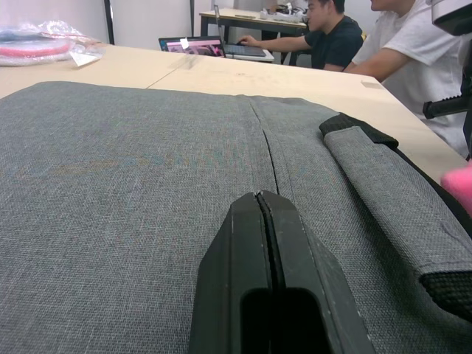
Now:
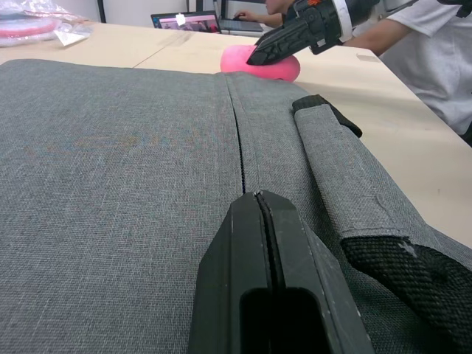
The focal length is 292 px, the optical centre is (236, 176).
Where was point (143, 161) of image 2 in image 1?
[178, 184]
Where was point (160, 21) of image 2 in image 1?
[167, 44]
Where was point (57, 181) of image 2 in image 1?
[96, 203]
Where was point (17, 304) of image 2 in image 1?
[64, 330]
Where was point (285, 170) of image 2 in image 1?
[320, 196]
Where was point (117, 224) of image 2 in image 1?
[157, 248]
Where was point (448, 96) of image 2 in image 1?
[448, 122]
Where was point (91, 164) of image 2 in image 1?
[127, 186]
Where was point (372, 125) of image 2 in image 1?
hidden
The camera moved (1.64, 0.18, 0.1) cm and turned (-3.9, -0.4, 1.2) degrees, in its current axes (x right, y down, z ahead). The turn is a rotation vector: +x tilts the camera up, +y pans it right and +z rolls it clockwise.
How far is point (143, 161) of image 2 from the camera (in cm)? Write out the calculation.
Same point in image 1: (178, 184)
Lens distortion: small
Without the rotation = (178, 184) rotated by (3.9, 0.4, -1.2) degrees = (180, 165)
Shift in x = 180 - 143 = 37 px
Pixels from centre = 180 - 236 = -56 px
Depth = (focal length * move right - pixels from centre * move ahead) / shift = (292 * 1.64 - (-56) * 0.1) / 37 = (478.88 - (-5.6)) / 37 = 484.48 / 37 = 13.1 cm
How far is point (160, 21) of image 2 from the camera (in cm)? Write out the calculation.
Same point in image 1: (167, 44)
Lens distortion: small
Without the rotation = (167, 44) rotated by (3.9, 0.4, -1.2) degrees = (164, 21)
Shift in x = 164 - 160 = 4 px, too small to triangulate
Estimated depth ~ 93.1 cm
